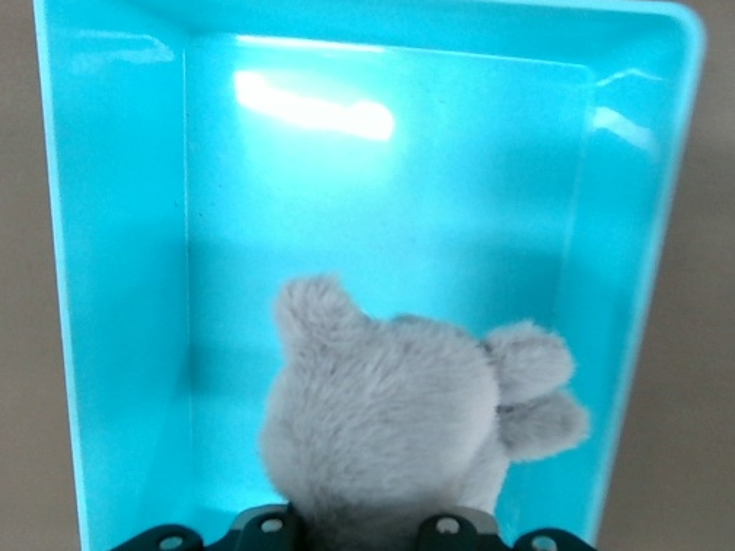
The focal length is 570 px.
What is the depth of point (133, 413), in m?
0.30
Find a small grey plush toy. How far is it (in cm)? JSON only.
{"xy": [398, 419], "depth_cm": 12.1}
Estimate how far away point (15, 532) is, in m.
0.40
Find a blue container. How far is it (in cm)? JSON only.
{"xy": [457, 149], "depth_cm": 30.6}
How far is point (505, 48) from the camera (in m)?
0.27
